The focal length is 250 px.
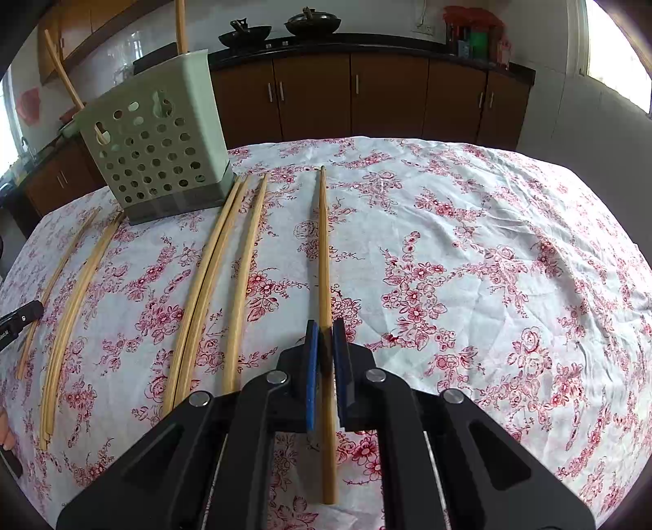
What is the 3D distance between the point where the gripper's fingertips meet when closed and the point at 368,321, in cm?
2.4

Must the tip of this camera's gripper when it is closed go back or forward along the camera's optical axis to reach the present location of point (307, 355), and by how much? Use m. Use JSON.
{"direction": "back", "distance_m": 0.037}

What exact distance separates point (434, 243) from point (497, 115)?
1.596m

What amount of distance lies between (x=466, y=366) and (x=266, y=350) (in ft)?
0.352

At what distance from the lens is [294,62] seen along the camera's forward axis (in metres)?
0.923

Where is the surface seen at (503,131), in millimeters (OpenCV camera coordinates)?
(1139, -856, 1138)

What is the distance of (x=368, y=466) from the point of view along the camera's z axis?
0.275 ft

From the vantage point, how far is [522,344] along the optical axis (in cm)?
11.2

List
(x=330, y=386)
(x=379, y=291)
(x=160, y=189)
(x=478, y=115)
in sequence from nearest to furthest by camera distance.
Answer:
(x=330, y=386) < (x=379, y=291) < (x=160, y=189) < (x=478, y=115)

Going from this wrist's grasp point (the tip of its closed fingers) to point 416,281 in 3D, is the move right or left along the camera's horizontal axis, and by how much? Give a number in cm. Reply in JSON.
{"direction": "right", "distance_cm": 5.5}

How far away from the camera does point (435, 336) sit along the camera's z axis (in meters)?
0.124

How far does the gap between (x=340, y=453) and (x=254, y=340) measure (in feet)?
0.245

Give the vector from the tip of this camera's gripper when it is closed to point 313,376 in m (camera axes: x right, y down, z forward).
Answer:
(-0.005, 0.002, -0.047)

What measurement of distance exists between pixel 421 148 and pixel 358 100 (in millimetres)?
1071

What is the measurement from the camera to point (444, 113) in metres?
1.122

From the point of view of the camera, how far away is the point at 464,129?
3.865ft

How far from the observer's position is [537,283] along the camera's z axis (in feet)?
0.455

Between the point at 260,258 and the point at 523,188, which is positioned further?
the point at 523,188

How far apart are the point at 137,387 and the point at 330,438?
0.381 feet

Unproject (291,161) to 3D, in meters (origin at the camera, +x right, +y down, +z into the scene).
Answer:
(-0.037, -0.115, 0.262)

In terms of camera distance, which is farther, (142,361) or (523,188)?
(523,188)

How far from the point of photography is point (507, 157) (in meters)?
0.288

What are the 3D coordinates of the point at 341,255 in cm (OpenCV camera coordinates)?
(1.0, -0.7, 16.8)

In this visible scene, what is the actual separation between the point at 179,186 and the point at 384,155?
0.221 m

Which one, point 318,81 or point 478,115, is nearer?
point 318,81

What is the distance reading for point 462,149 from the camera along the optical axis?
0.964 feet

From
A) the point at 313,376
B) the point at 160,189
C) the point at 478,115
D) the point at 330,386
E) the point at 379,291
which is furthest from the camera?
the point at 478,115
